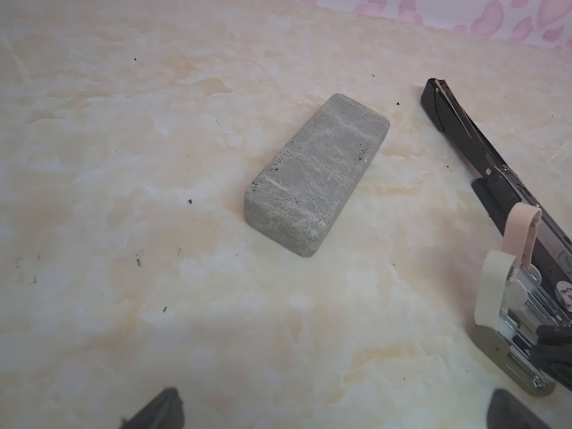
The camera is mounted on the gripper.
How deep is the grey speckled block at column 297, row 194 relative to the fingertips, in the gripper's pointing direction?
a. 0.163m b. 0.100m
a

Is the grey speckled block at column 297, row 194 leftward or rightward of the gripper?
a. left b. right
a

